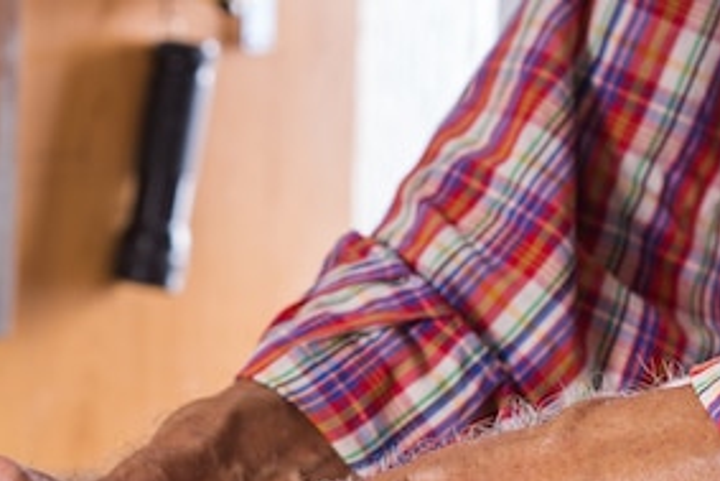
The width of the hanging tool at column 169, row 164 is 4 cm.
The object referred to as the hanging tool at column 169, row 164 is roughly 17 cm long.
In camera coordinates, the hanging tool at column 169, row 164 has a depth of 255 cm.
